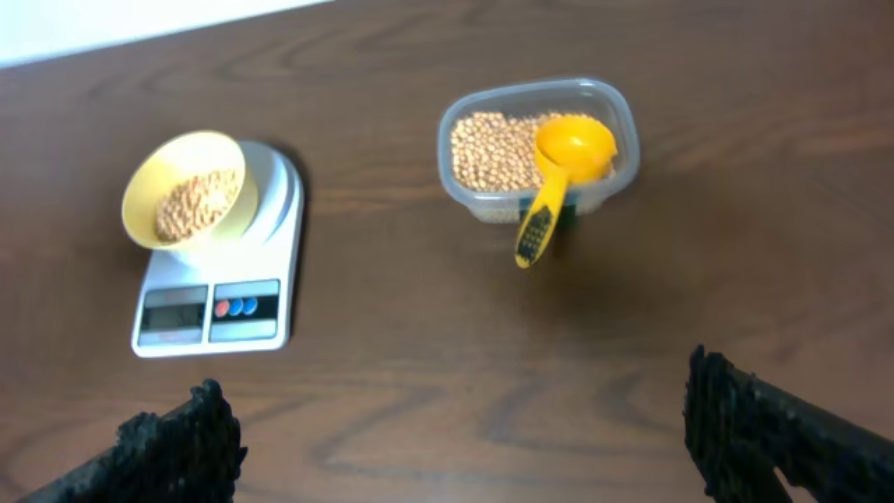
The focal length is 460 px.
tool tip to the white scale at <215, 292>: 38.6 cm
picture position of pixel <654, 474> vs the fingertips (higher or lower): lower
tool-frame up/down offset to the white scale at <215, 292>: 13.9 cm down
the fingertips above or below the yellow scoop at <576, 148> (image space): below
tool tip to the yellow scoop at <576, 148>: 32.0 cm
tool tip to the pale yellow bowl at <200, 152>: 43.1 cm
